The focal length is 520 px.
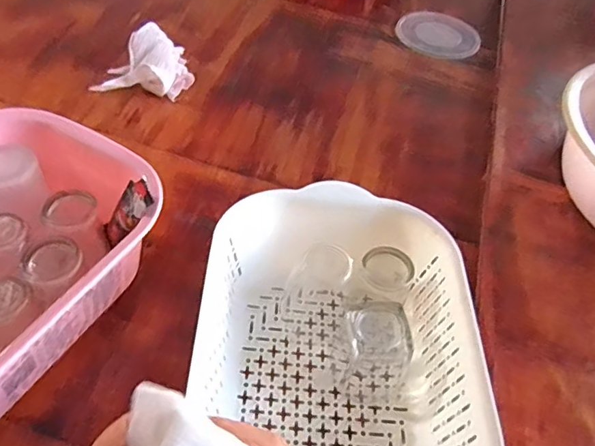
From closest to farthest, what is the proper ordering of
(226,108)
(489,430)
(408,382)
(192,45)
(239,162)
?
(489,430) < (408,382) < (239,162) < (226,108) < (192,45)

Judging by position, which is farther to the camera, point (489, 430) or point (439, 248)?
point (439, 248)

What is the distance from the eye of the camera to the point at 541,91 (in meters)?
0.819

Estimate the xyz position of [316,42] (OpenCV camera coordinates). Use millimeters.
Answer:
(32, -303, 869)

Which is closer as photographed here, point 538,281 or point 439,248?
point 439,248

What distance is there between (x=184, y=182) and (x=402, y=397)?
353 millimetres

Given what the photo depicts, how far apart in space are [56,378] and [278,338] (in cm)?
20.3

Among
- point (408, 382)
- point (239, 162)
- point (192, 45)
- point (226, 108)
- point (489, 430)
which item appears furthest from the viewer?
point (192, 45)

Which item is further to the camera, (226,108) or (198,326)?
(226,108)

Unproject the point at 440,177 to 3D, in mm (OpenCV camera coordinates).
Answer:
(188, -60, 686)

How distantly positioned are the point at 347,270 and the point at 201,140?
0.329 meters

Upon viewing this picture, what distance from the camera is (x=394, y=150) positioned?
0.716 meters

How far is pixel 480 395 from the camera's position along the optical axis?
0.395 meters

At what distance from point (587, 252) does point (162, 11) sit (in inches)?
29.68

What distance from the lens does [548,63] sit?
865 mm

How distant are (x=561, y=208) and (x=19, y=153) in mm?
600

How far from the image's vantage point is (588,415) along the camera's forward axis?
1.552ft

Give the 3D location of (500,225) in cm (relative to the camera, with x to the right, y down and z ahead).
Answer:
(23.8, 0.3, 61.6)

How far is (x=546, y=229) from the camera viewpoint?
0.610 m

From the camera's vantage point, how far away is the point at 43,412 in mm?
442

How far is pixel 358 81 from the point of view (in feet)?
2.647

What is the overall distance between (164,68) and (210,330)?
45.0 cm

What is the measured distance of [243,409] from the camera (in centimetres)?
46.0
